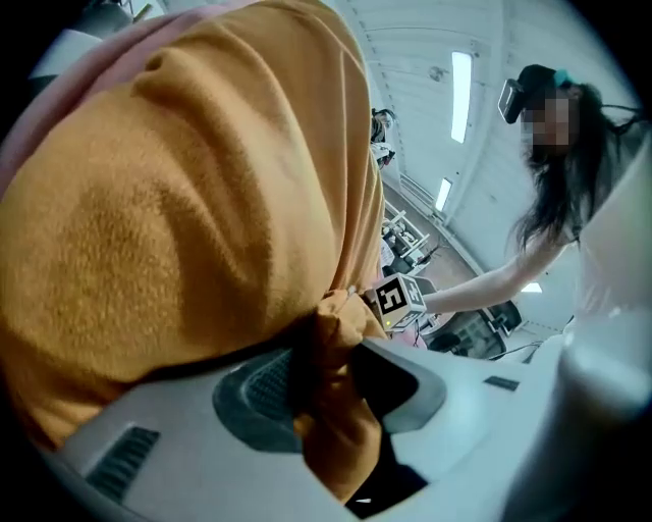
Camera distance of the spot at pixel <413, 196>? Estimated at 4.135 m.
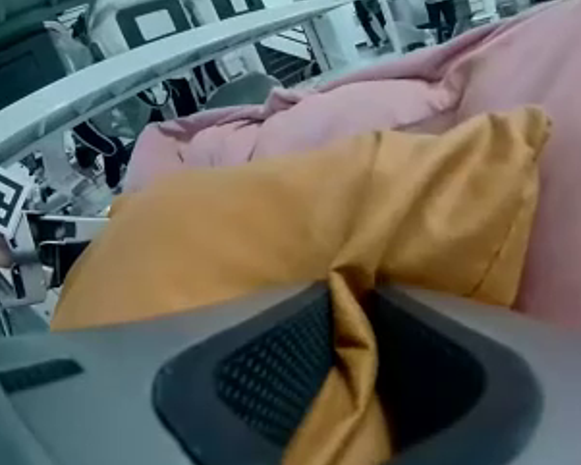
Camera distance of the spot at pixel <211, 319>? Estimated at 0.088 m.
